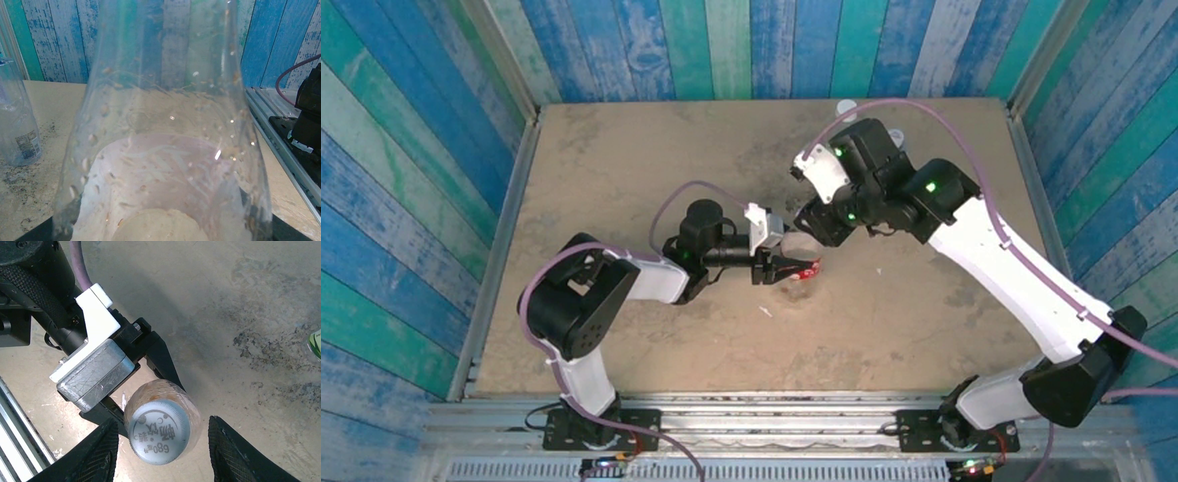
For the fingers to line up with the green-labelled bottle at column 316, row 343, the hand should shift 9.8 in to the right.
In the left-right direction, the white ribbed bottle cap at column 158, row 431 is displaced from the claw by 0.1 in to the left.
